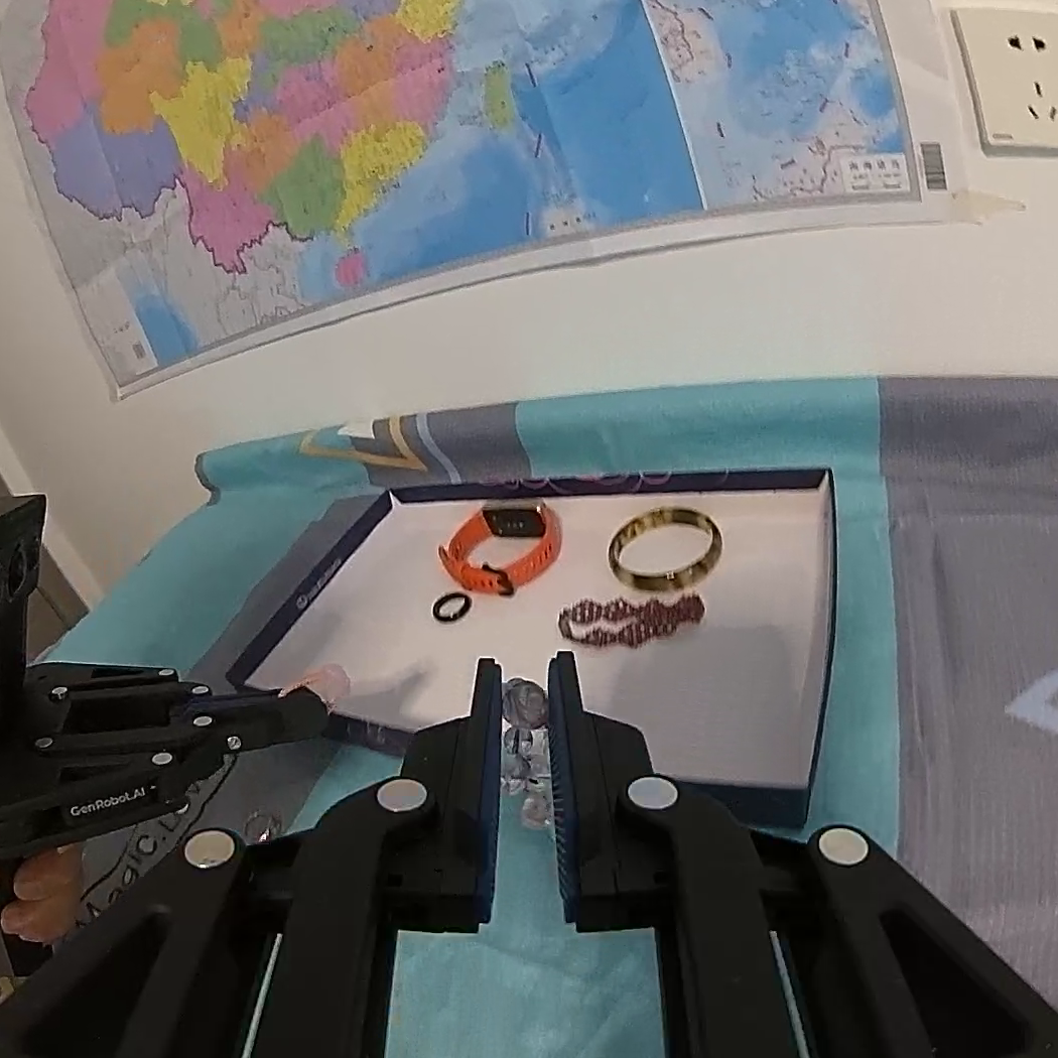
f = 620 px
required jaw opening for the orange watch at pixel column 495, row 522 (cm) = 6.8
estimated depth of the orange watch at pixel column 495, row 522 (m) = 0.385
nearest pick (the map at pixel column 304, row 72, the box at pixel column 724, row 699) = box
